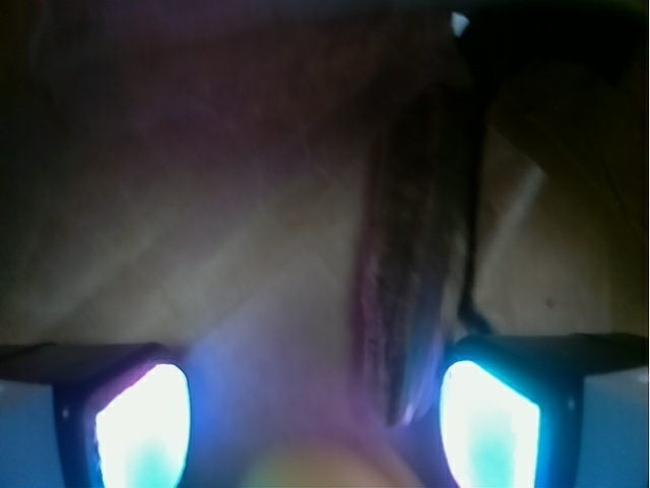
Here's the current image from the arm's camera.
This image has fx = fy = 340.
What's the depth of the spot at (136,256) in this frame?
[A] 7.7 centimeters
[B] 0.8 centimeters
[C] 1.7 centimeters
[D] 3.6 centimeters
Answer: A
please estimate depth for the spot at (602,99)
[A] 4.6 centimeters
[B] 8.2 centimeters
Answer: B
What's the range from the camera to the spot at (266,264)?
[A] 3.8 centimeters
[B] 7.8 centimeters
Answer: B
Depth estimate for the spot at (258,34), please.
[A] 5.0 centimeters
[B] 8.3 centimeters
Answer: B
Where along the depth axis is the spot at (228,239), counting from the camera?
[A] 3.9 centimeters
[B] 7.8 centimeters
Answer: B
Depth to the spot at (307,201), please.
[A] 11.4 centimeters
[B] 8.0 centimeters
Answer: B
I'm wondering how far the spot at (258,34) is from the spot at (390,121).
[A] 4.0 centimeters
[B] 2.8 centimeters
Answer: A
Is the spot at (390,121) less than 3.4 centimeters away from where the picture was taken?
[A] No
[B] Yes
Answer: A
